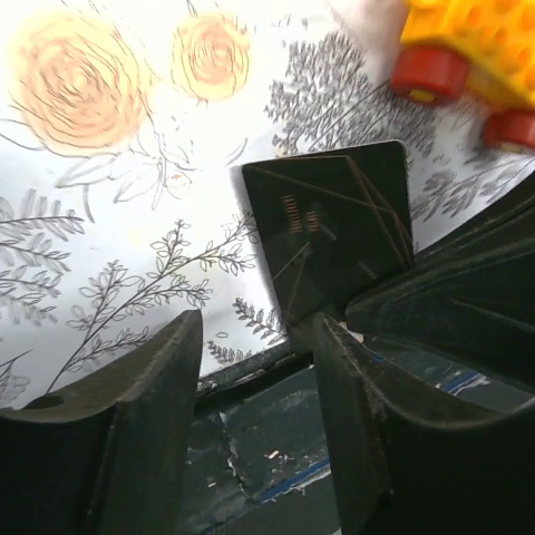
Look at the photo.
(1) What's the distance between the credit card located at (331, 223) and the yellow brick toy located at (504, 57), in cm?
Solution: 8.8
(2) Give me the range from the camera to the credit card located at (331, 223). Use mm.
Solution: 157
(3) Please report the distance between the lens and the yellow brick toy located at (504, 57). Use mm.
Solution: 158
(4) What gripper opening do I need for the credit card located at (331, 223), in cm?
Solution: 5.7
